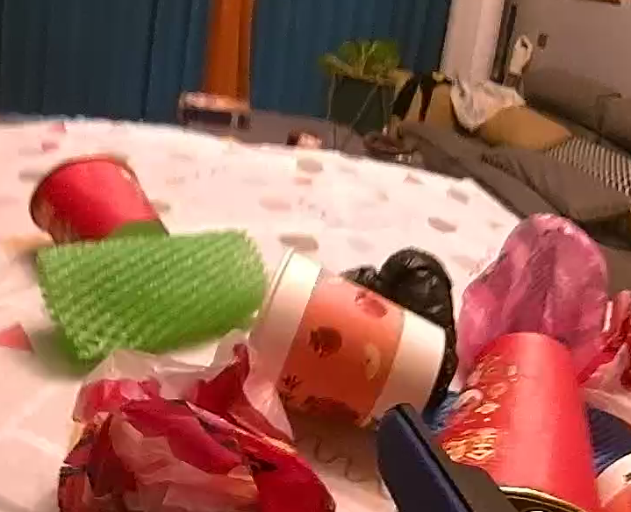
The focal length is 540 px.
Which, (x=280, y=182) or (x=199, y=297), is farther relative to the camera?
(x=280, y=182)

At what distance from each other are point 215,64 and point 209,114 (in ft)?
4.984

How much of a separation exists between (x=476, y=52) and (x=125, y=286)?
3.410 meters

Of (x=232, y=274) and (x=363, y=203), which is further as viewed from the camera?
(x=363, y=203)

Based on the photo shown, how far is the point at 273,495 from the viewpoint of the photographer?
145mm

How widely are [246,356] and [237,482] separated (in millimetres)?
43

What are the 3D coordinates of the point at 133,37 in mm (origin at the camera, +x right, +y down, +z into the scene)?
(-1037, -1347, 2925)

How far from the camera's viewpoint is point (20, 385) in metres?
0.215

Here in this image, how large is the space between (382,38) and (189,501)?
3.567 meters

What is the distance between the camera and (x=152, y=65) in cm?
302.7

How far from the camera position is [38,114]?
2.947 meters

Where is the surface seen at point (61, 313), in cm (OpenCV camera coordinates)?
(-12.0, 2.7, 23.3)

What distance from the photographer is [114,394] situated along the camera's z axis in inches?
5.83

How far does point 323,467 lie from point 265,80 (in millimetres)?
3271

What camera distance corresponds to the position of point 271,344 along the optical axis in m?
0.215

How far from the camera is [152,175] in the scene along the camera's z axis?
1.653 ft

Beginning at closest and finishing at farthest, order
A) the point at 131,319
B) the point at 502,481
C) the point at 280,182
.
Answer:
1. the point at 502,481
2. the point at 131,319
3. the point at 280,182

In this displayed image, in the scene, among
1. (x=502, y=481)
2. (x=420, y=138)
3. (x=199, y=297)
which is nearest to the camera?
(x=502, y=481)

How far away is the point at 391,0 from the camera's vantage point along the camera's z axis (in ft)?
10.644

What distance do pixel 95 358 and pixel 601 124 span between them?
2.682 m

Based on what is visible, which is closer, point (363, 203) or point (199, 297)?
point (199, 297)

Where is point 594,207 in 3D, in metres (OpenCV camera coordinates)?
(1.046, -0.179, 1.779)

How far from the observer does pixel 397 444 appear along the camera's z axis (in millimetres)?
107
